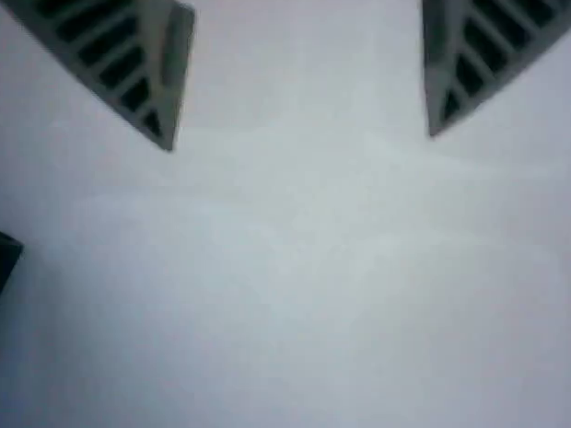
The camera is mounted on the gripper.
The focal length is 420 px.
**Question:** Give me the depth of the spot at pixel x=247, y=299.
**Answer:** 21.5 cm

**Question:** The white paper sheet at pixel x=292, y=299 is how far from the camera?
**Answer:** 21.4 cm

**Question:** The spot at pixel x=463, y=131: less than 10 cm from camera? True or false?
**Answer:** false

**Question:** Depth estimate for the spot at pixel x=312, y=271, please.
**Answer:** 21.3 cm

